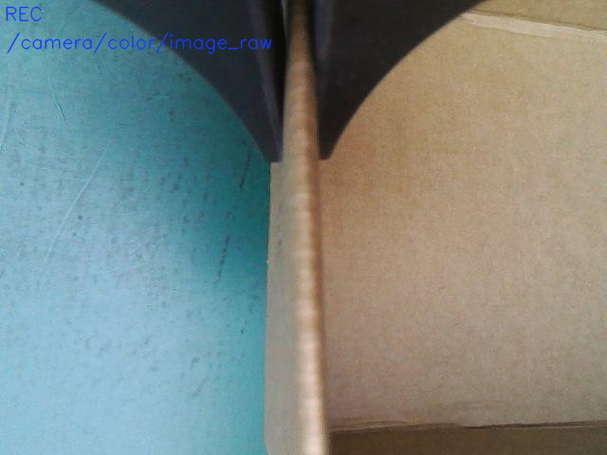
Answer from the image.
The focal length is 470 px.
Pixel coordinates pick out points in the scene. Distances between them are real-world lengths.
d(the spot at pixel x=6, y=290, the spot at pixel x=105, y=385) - 8 cm
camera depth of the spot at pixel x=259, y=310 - 30 cm
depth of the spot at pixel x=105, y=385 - 27 cm
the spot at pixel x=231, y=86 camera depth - 8 cm
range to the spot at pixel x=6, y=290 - 25 cm
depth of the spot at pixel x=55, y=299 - 26 cm
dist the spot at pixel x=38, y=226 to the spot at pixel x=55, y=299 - 4 cm
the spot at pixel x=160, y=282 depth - 27 cm
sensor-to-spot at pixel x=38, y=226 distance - 25 cm
